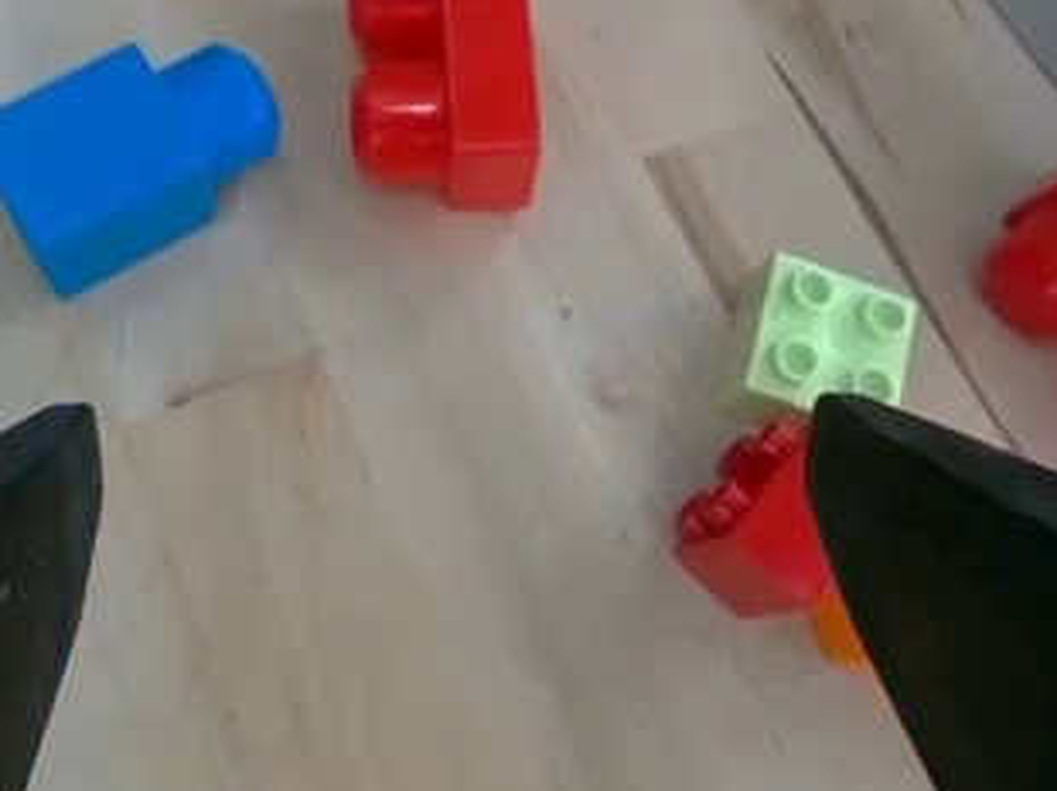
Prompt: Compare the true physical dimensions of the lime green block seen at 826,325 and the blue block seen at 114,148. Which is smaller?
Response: lime green block

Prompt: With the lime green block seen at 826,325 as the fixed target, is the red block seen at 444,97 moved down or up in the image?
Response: down

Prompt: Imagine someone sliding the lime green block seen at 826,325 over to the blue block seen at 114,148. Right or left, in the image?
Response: left

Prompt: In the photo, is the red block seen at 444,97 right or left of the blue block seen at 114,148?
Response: right

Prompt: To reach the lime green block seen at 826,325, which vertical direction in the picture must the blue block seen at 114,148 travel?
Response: down

